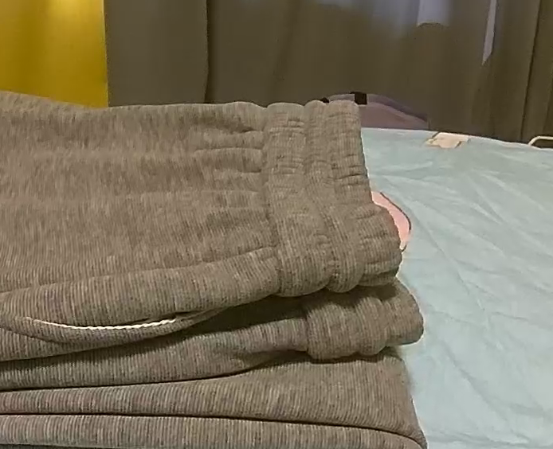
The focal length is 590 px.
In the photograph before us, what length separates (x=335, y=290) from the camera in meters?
0.22

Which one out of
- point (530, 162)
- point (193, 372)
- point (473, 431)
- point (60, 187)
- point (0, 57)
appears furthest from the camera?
point (0, 57)

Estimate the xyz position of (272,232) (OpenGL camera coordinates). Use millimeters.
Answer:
(-1, -3, -230)

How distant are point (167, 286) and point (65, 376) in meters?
0.05

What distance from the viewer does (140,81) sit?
1.12 metres

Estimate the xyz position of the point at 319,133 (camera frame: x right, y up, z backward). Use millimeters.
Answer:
(22, 46, -296)

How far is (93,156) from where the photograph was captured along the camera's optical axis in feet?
1.00

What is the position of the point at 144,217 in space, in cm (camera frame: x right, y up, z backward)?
(-5.7, 0.3, -25.3)

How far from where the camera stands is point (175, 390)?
0.20 meters

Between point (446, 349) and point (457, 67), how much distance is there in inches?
45.15

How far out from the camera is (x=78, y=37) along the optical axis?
106.4cm

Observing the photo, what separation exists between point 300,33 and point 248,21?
123 mm

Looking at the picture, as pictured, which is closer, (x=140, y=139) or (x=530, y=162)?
(x=140, y=139)

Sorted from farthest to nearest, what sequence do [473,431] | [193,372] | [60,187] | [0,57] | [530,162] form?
[0,57]
[530,162]
[60,187]
[473,431]
[193,372]

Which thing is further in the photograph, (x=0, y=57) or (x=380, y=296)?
(x=0, y=57)

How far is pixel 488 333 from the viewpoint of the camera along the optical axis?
1.025ft

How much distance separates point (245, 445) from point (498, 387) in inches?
5.78

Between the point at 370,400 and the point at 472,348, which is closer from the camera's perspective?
the point at 370,400

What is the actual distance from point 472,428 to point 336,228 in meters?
0.11

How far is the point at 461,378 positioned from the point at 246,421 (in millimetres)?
130

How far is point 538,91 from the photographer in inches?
52.19

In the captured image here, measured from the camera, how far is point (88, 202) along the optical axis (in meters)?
0.26

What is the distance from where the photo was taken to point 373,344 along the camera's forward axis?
0.756ft
